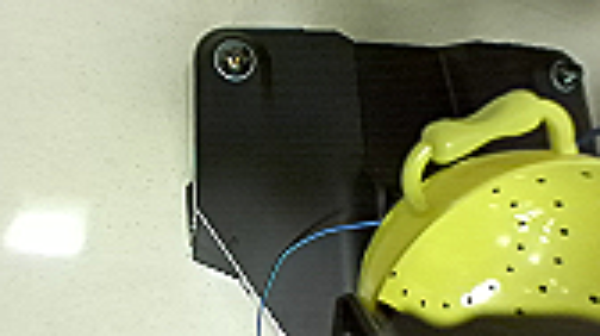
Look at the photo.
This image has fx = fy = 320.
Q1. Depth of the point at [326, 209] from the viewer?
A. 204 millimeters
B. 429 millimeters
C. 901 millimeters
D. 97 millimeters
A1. B

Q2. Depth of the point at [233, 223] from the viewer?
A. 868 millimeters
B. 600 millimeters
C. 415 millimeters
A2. C

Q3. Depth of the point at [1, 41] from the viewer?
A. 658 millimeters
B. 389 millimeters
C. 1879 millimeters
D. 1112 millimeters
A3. A

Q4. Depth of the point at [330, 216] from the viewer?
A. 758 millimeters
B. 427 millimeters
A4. B

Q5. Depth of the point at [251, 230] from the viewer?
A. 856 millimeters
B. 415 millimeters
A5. B

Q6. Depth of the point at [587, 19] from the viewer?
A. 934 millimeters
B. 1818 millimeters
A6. A

